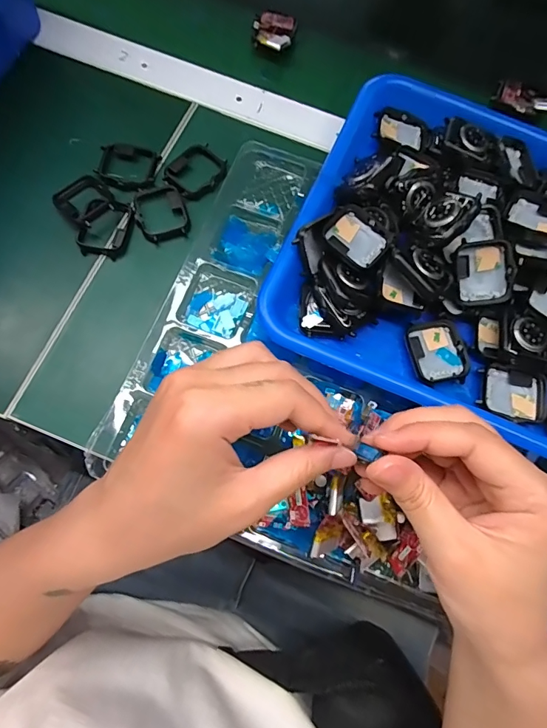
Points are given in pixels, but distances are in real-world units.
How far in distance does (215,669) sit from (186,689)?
0.036 metres

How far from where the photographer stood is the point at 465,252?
0.290 metres

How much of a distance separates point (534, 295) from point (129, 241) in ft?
0.956

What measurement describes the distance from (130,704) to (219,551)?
0.676ft

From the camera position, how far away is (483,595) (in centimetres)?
18.0

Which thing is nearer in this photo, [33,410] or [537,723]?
[537,723]

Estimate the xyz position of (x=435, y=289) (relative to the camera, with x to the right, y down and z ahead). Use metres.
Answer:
(0.104, -0.048, 0.279)

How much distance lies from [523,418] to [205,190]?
284 mm

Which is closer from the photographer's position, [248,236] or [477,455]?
[477,455]

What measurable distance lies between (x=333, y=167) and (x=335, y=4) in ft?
3.091

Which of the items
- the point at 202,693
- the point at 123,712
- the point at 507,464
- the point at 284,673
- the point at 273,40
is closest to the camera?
the point at 507,464

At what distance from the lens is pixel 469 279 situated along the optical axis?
0.975ft

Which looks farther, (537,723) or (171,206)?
(171,206)

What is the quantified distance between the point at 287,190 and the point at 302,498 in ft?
0.769

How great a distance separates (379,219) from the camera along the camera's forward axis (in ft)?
0.981

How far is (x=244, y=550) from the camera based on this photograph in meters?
0.461

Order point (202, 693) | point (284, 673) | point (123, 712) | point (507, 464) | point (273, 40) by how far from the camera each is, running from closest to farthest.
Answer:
point (507, 464) < point (123, 712) < point (202, 693) < point (284, 673) < point (273, 40)

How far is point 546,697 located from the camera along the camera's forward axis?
0.198 metres

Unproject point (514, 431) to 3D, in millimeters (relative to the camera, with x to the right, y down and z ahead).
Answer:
(157, 44, 281)

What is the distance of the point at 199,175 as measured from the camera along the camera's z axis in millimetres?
350

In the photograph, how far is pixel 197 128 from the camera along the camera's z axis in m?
0.369

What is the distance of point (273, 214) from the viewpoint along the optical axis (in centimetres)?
33.6

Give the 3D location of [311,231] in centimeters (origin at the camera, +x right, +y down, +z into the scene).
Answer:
(2.6, -9.0, 29.3)
